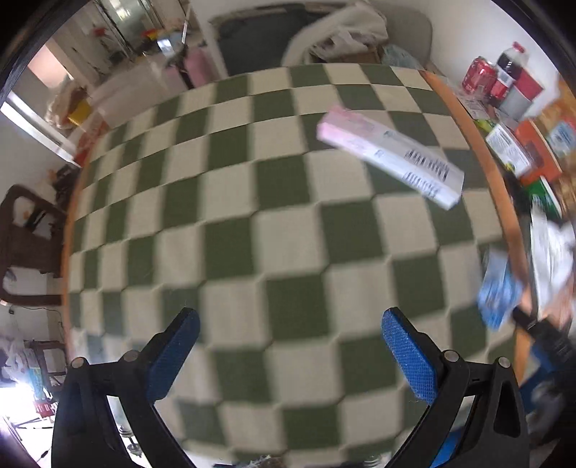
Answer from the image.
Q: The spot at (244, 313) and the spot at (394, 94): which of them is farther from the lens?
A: spot at (394, 94)
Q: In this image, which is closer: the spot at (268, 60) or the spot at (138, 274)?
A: spot at (138, 274)
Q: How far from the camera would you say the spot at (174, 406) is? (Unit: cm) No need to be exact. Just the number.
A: 21
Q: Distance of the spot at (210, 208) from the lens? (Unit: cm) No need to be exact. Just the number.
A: 27
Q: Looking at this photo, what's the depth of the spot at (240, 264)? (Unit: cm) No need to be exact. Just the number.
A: 25
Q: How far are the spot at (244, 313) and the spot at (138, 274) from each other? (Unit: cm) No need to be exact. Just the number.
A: 17
